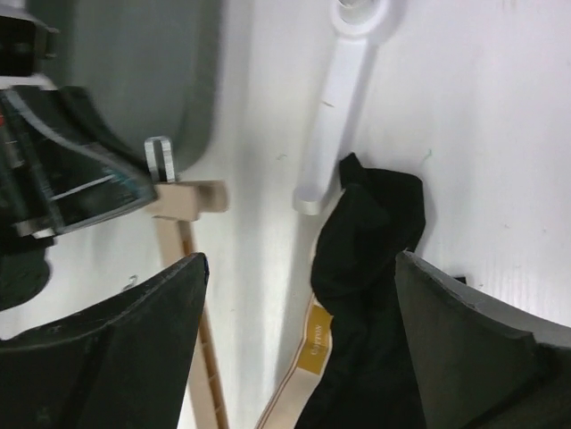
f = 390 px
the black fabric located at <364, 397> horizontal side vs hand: Right
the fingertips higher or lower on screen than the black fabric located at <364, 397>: Higher
